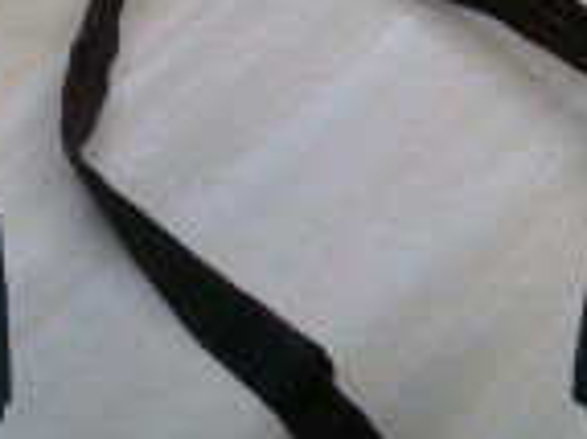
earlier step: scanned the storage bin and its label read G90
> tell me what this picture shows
a dark, twisted strap-like strip lying on a pale surface with a wood-grain look.
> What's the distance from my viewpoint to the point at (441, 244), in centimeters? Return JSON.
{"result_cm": 17.1}
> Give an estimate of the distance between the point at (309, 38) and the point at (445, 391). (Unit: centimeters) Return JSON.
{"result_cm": 7.9}
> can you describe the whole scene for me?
a dark strip that looks like fabric runs from the upper left down to the bottom, with a twist along the way, and another dark length crosses the top right corner. it all sits on a light surface with diagonal grain streaks. dark gripper tips just poke in at the left and right edges.
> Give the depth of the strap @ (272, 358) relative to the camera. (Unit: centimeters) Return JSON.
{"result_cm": 15.6}
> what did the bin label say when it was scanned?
G90
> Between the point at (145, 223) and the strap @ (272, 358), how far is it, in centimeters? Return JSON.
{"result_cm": 3.5}
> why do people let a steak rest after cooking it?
resting helps the meat hold on to its juices so less runs out when you cut it.
